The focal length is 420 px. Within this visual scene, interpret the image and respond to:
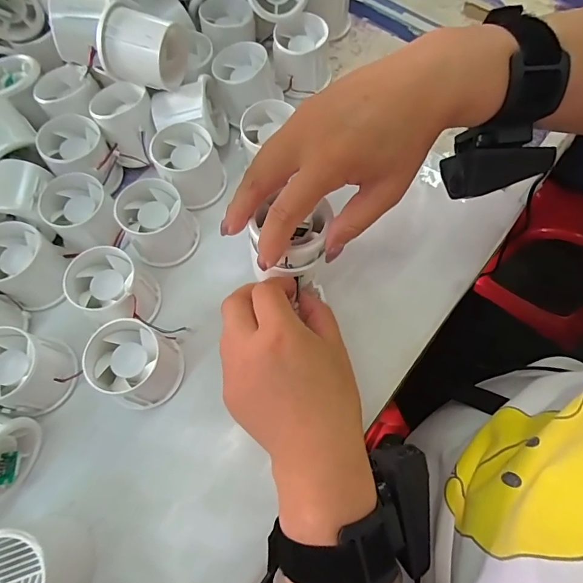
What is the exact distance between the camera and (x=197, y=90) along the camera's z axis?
351 mm

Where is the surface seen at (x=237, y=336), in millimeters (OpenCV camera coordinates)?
(-32, 26, 246)

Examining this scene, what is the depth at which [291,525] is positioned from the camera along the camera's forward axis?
0.22m

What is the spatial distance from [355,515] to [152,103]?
13.63 inches

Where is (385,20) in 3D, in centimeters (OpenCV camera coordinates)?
(10.4, -29.8, 45.6)

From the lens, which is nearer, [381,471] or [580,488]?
[580,488]

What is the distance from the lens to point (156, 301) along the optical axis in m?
0.34

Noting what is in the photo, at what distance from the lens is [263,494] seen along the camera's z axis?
0.28 metres

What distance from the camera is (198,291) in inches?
13.58

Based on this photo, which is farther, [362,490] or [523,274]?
[523,274]

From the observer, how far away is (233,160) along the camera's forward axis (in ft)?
1.27

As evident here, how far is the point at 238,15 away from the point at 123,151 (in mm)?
179

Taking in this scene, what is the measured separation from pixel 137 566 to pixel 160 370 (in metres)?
0.13

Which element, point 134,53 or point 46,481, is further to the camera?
point 134,53

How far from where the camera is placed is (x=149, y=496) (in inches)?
11.30

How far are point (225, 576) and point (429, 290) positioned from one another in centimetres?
25.4

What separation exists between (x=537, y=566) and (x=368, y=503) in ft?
0.25

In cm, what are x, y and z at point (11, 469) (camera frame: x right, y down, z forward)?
(-18.5, 11.8, 27.5)

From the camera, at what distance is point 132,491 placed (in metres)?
0.29

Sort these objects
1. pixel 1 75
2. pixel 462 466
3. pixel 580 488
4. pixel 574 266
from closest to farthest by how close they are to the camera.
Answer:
pixel 580 488 < pixel 462 466 < pixel 1 75 < pixel 574 266

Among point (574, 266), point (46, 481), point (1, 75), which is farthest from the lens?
point (574, 266)

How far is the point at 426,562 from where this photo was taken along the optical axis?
25.3 cm

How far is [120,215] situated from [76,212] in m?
0.04
